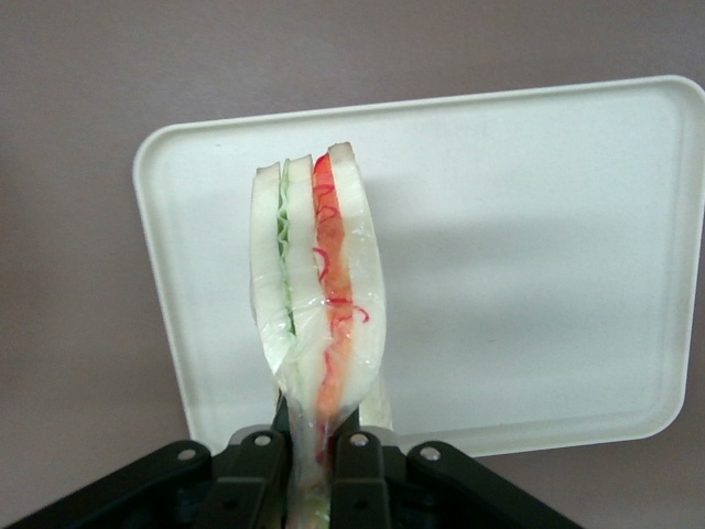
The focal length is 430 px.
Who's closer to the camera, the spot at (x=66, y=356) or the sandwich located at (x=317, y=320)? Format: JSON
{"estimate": "sandwich located at (x=317, y=320)"}
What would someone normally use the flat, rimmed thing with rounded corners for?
It is normally used for holding or carrying food and other items.
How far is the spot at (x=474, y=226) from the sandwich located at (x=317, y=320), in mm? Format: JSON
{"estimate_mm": 194}
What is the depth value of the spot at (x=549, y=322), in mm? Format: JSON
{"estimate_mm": 320}
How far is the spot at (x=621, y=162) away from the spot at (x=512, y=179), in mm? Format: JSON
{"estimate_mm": 76}
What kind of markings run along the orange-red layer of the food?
Thin, squiggly red lines.
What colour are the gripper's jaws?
The gripper's jaws are black.
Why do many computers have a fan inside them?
The fan moves air over the hot parts to keep them from overheating.
